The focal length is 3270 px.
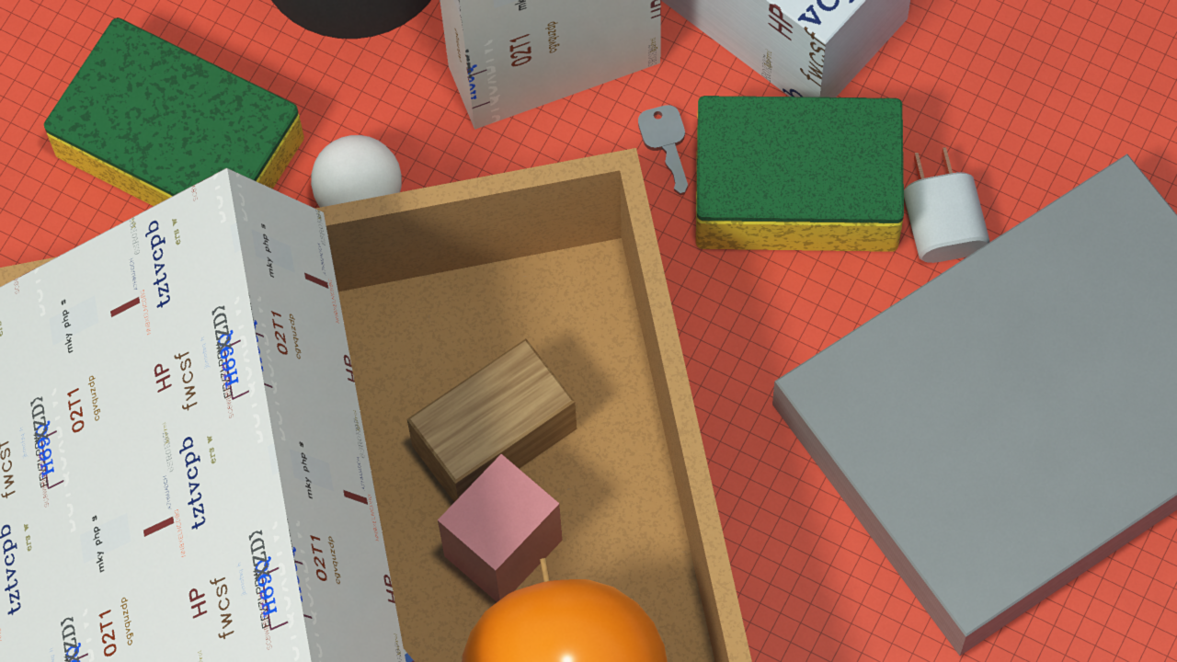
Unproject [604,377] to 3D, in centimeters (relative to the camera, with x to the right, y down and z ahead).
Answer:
(0.7, 2.0, 142.0)

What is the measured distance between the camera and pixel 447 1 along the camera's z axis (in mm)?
1394

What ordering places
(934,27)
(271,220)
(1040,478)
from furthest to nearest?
(934,27)
(1040,478)
(271,220)

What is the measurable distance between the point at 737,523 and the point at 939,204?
0.167 metres

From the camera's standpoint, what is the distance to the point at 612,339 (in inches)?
56.14

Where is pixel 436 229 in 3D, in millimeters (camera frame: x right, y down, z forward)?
(-65, -43, 1396)

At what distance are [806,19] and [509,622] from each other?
0.993 feet

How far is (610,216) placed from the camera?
1.420 m

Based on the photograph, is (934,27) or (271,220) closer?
(271,220)

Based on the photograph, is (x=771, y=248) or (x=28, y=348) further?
(x=771, y=248)

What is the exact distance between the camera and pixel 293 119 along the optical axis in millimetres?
1439

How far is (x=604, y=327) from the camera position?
4.686ft

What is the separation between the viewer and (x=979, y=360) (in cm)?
139.0

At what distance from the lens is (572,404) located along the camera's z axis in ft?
4.523

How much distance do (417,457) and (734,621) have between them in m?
0.179

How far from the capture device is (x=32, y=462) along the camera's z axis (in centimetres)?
128.2

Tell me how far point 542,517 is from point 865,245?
0.202 m
